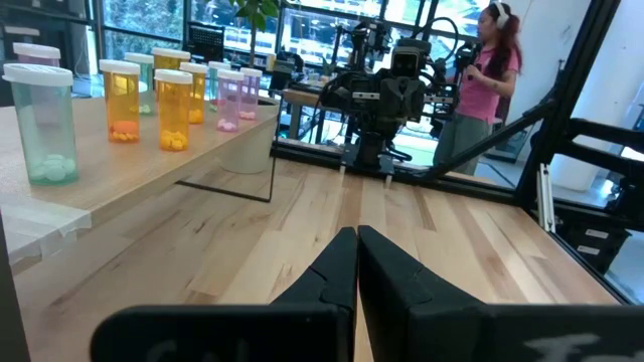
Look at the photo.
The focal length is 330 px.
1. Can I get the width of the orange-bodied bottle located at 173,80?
2.2 centimetres
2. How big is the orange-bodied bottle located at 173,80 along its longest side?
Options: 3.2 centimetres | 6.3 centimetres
6.3 centimetres
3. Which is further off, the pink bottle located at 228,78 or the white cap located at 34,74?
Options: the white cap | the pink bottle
the pink bottle
